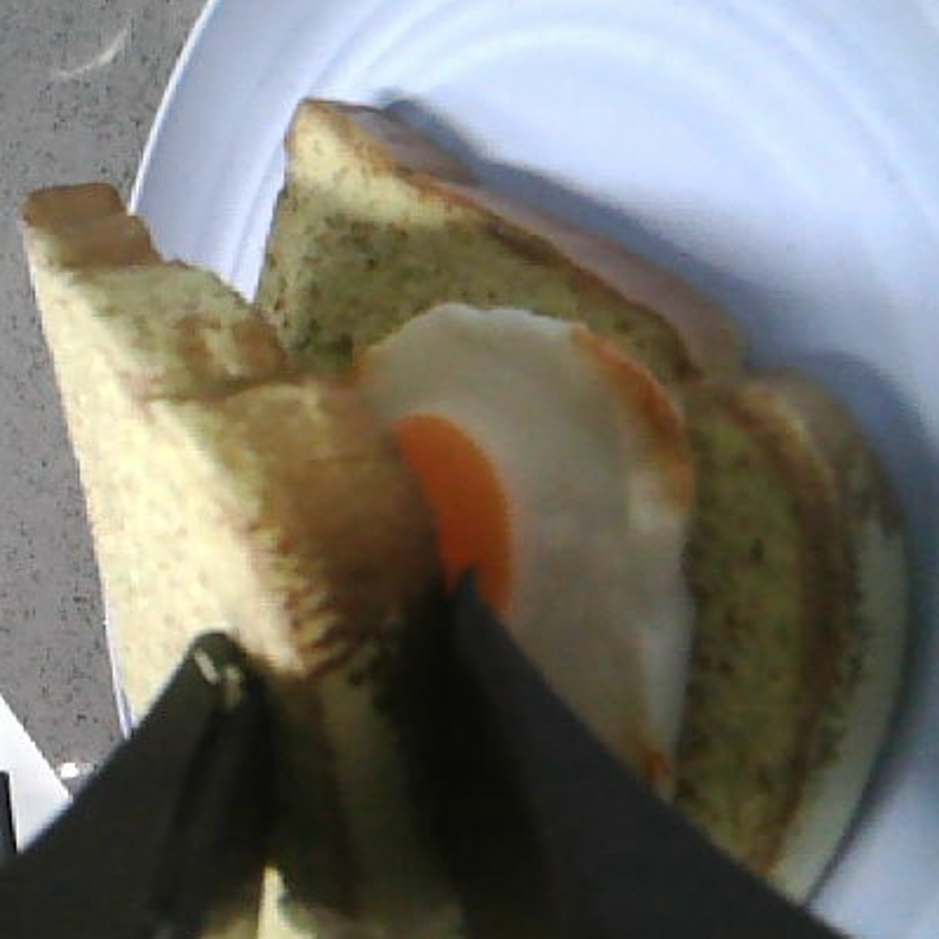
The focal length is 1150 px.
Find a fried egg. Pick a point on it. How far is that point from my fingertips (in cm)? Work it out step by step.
Where the fingertips would meet: at (357, 712), depth ≈ 11.7 cm
Fried egg: at (524, 505), depth ≈ 14.3 cm
Ahead = object depth − fingertip depth = 14.3 − 11.7 = 2.6 cm
Right of the fingertips ≈ 2.1 cm
Down from the fingertips ≈ -1.8 cm
Distance = √(ahead² + right² + down²) = √(2.6² + 2.1² + (-1.8)²) = 3.8 cm
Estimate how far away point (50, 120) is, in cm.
38.8
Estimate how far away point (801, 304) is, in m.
0.15
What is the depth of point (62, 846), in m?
0.08
